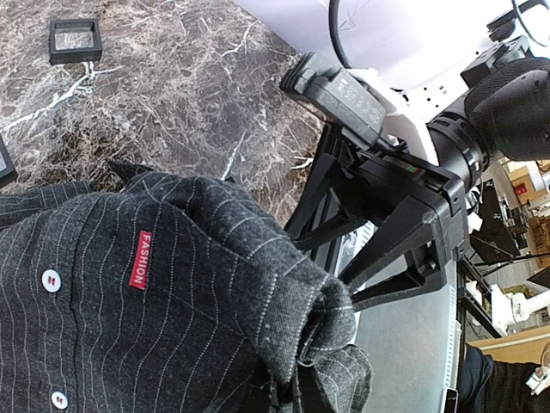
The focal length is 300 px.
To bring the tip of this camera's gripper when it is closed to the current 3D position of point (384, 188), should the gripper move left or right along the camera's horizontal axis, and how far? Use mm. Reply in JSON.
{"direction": "right", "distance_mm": 63}

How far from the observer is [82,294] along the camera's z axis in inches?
6.05

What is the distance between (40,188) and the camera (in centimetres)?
21.0

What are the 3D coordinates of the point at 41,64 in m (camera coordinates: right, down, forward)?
(-0.280, -0.169, 0.254)

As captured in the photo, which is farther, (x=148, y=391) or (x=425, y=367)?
(x=425, y=367)

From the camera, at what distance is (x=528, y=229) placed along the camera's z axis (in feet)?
9.188

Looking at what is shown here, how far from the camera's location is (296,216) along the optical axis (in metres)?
0.208

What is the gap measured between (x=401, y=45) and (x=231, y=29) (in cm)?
37.8

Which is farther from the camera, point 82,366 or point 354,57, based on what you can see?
point 354,57

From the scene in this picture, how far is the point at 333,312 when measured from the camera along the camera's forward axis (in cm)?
9.4

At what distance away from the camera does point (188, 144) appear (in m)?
0.346

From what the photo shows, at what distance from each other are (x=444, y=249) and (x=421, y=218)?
0.030 m

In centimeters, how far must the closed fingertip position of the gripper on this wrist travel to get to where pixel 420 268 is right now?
10.3

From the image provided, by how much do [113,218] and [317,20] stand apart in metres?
0.615

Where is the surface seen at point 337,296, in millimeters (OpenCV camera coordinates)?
(22, 31, 95)

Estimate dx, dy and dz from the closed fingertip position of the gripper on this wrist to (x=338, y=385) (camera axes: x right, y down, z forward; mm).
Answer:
(26, 25, 18)

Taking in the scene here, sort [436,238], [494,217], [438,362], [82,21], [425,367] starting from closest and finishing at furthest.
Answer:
[436,238] < [82,21] < [425,367] < [438,362] < [494,217]

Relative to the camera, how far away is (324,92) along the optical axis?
0.410 ft

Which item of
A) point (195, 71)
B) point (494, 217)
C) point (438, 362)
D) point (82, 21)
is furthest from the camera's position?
point (494, 217)

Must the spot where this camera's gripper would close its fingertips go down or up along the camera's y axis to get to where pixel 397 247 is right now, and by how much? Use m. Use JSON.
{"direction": "up", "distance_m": 0.033}

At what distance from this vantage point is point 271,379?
0.073 meters

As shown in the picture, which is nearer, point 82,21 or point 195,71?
point 82,21

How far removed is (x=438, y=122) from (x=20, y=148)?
14.84 inches

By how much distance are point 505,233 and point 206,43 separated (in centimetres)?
345.3

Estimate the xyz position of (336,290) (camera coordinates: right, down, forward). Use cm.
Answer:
(2.2, 2.9, 9.5)

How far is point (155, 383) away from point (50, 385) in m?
0.082

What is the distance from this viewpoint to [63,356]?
0.141 m
